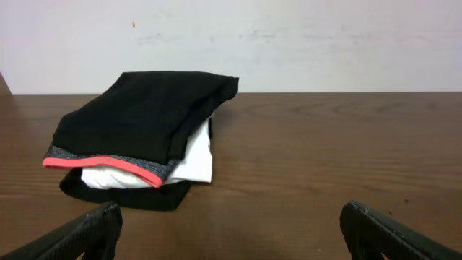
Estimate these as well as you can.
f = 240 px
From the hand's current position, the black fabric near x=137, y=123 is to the left.
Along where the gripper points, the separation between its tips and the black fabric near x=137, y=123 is 197mm.
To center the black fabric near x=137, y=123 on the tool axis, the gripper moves 120mm to the left and 49mm down.
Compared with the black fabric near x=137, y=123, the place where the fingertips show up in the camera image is lower.
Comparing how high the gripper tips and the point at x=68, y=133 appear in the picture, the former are lower.
